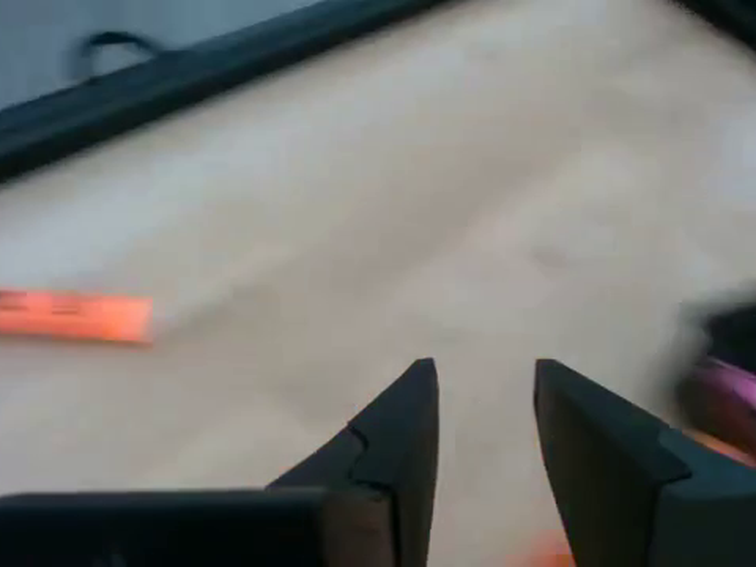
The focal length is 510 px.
the lone orange marker along-axis offset from the gripper tips (mm): 98
left/right shift for the lone orange marker (mm): 178 to the left
